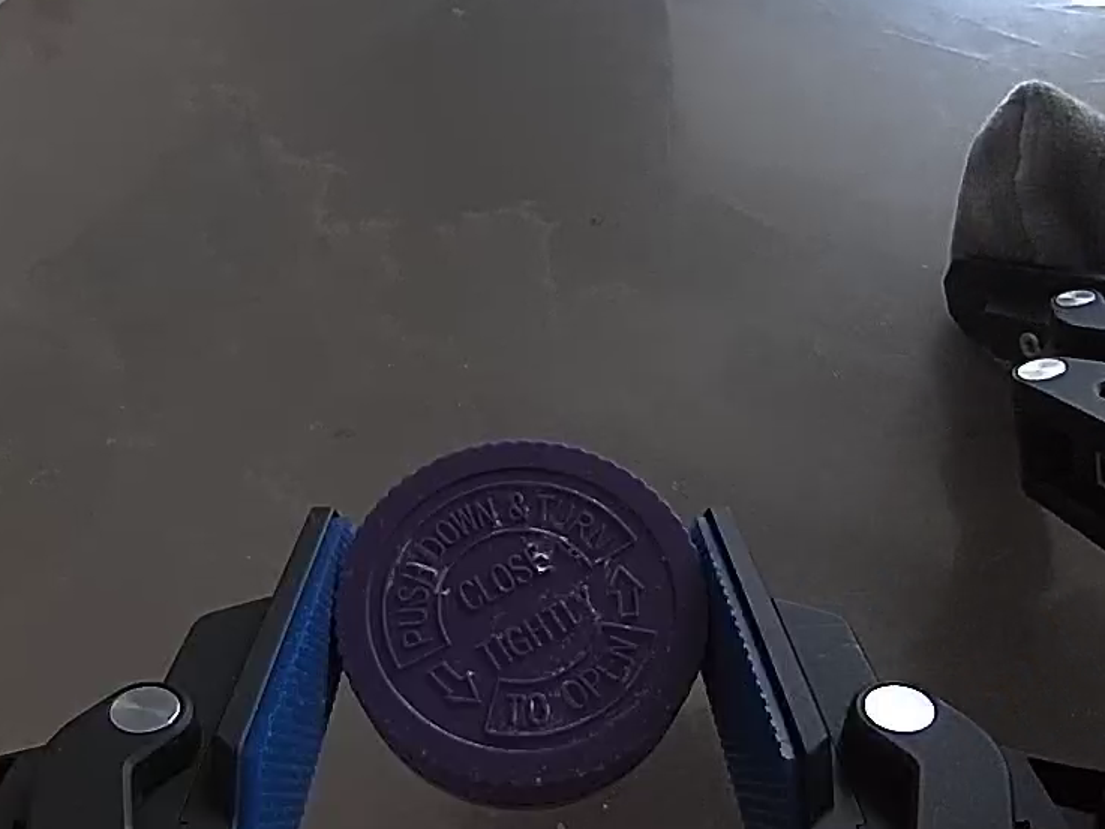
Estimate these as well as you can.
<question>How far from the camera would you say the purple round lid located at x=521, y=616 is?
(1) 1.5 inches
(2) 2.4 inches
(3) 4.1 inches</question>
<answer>3</answer>
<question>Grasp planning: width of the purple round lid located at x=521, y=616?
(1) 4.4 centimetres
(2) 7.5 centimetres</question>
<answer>1</answer>
